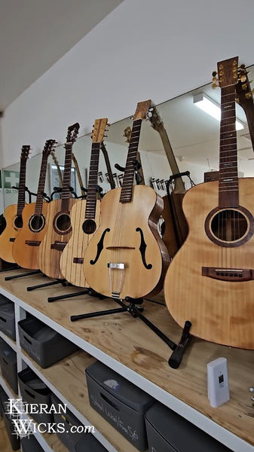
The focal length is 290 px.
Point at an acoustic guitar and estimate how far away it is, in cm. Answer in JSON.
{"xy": [127, 236], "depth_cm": 153.6}
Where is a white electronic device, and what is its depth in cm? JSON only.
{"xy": [218, 382], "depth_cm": 90.8}
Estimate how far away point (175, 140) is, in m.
1.878
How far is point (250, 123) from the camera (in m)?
1.452
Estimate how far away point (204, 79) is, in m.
1.706
